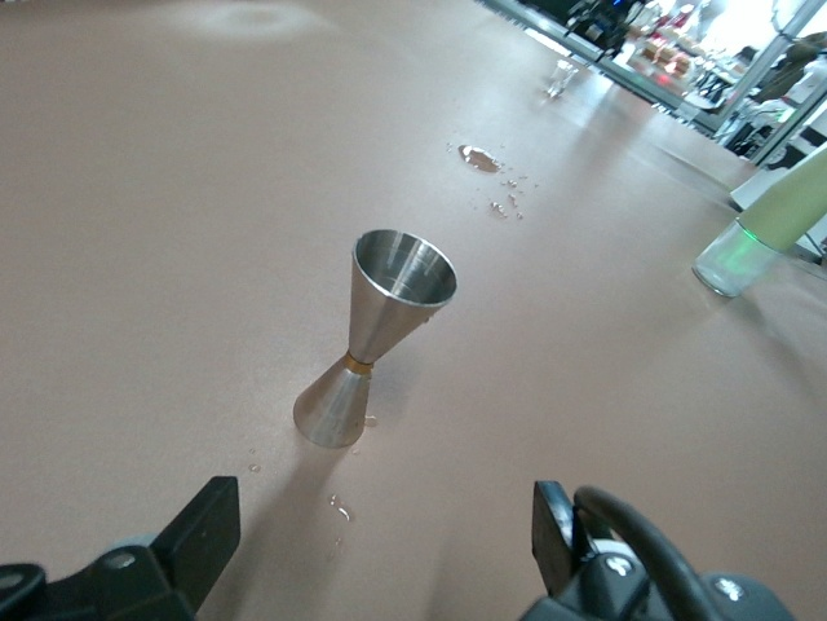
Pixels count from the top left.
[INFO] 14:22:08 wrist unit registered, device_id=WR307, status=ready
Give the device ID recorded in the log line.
WR307
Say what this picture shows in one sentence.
The picture shows a silvery hourglass-shaped jigger standing on a beige-brown surface dotted with liquid, seen from above a black gripper.
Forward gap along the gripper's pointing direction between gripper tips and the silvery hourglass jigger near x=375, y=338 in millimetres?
62 millimeters
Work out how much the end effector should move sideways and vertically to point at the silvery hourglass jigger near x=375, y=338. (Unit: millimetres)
Left: 8 millimeters, then up: 47 millimeters
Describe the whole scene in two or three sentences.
A metal double-ended jigger stands on a smooth beige-brown surface, with drops of liquid scattered around it. A light green object with a clear end is at the right, and black gripper parts show along the bottom edge. Beyond the surface, metal framing and a cluttered, bright background appear in the top right corner.
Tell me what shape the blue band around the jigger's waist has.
The band is gold-coloured, not blue; it's a narrow ring.
